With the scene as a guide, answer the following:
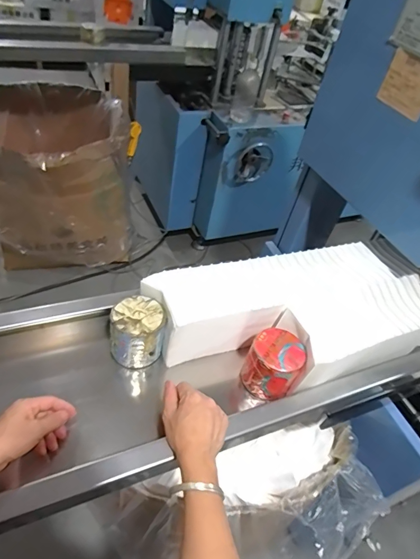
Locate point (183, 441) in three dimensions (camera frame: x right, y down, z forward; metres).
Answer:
(-0.034, 0.206, 0.481)

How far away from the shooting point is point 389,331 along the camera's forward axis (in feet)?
2.125

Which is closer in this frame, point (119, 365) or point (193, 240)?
point (119, 365)

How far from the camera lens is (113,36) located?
1528mm

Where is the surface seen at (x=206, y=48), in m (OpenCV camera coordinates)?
(-0.017, -0.964, 1.653)

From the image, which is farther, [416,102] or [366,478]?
[366,478]

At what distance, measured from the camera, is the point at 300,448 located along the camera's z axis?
2.702ft

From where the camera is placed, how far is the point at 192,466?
45.7cm

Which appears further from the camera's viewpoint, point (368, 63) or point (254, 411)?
point (368, 63)

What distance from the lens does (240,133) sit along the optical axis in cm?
167.5

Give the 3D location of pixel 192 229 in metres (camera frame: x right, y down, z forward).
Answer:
(-0.100, -0.279, 2.187)

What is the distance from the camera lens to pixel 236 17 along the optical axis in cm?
152.3

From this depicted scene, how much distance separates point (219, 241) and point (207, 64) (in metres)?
0.858

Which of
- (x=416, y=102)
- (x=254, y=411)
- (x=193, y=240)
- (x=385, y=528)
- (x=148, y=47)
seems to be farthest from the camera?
(x=193, y=240)

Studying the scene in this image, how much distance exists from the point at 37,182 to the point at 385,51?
4.013 feet

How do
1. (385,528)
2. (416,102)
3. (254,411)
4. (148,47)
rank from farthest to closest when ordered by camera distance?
(148,47)
(385,528)
(416,102)
(254,411)

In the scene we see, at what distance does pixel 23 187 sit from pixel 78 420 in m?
1.193

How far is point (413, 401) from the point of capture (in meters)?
0.891

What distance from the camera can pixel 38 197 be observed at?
4.924 ft

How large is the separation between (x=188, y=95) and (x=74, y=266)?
98.0cm

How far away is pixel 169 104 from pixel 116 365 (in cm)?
158.9

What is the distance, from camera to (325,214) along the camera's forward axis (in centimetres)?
100.9

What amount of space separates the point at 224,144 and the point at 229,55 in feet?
1.178
